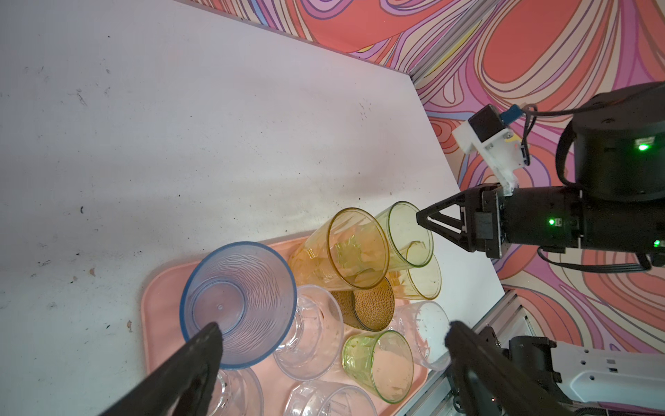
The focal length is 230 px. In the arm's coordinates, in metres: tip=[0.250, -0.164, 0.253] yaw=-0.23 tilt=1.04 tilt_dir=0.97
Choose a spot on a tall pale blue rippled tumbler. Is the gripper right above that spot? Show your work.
Tall pale blue rippled tumbler: pixel (239, 292)
Going straight down, the gripper lands at: (223, 334)
Error right in the picture ≈ 0.008 m
Error up in the picture ≈ 0.045 m
Picture right, in the arm's axes = (cos(yaw), sin(yaw)) = (cos(-0.23), sin(-0.23)) = (0.974, -0.228)
Picture up, in the arm's axes = (-sin(yaw), cos(yaw)) = (0.228, 0.974)
Move = error right × picture right + error up × picture up = 0.008 × (0.974, -0.228) + 0.045 × (0.228, 0.974) = (0.018, 0.042) m
New position = tip + move = (0.250, -0.164) + (0.018, 0.042) = (0.268, -0.122) m
Distance to move = √(0.018² + 0.042²) = 0.046 m
Lined up (within 0.02 m)? 0.046 ≥ 0.02, so no
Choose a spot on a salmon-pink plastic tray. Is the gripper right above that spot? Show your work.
Salmon-pink plastic tray: pixel (160, 302)
Going straight down, the gripper lands at: (223, 334)
Error right in the picture ≈ -0.071 m
Error up in the picture ≈ 0.031 m
Picture right, in the arm's axes = (cos(yaw), sin(yaw)) = (cos(-0.23), sin(-0.23)) = (0.974, -0.228)
Picture up, in the arm's axes = (-sin(yaw), cos(yaw)) = (0.228, 0.974)
Move = error right × picture right + error up × picture up = -0.071 × (0.974, -0.228) + 0.031 × (0.228, 0.974) = (-0.062, 0.046) m
New position = tip + move = (0.250, -0.164) + (-0.062, 0.046) = (0.188, -0.118) m
Distance to move = √((-0.062)² + 0.046²) = 0.077 m
Lined up (within 0.02 m)? 0.077 ≥ 0.02, so no
